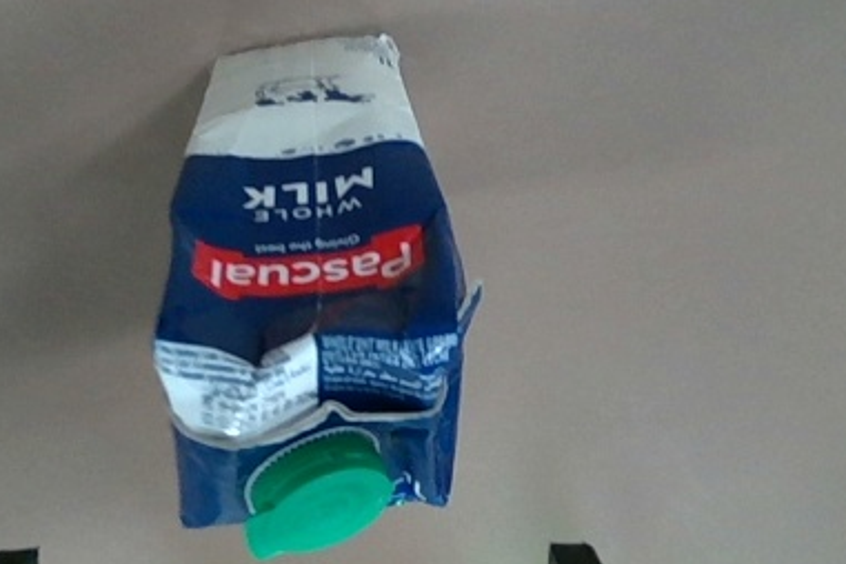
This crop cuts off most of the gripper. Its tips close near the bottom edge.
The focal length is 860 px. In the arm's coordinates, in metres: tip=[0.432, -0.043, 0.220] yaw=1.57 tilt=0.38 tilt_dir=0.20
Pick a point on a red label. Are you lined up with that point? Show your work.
Red label: at (309, 267)
Spot straight below the gripper: (291, 486)
Offset right in the picture ≈ 0.006 m
Offset up in the picture ≈ 0.034 m
Picture right, in the arm's axes = (cos(yaw), sin(yaw)) = (cos(1.57), sin(1.57)) = (0.001, 1.000)
Picture up, in the arm's axes = (-sin(yaw), cos(yaw)) = (-1.000, 0.001)
Move = offset right · picture right + offset up · picture up = 0.006 · (0.001, 1.000) + 0.034 · (-1.000, 0.001) = (-0.034, 0.006) m
New position = tip + move = (0.432, -0.043) + (-0.034, 0.006) = (0.398, -0.037) m
Length of the move = √((-0.034)² + 0.006²) = 0.035 m
Lined up (within 0.02 m)? 0.035 ≥ 0.02, so no
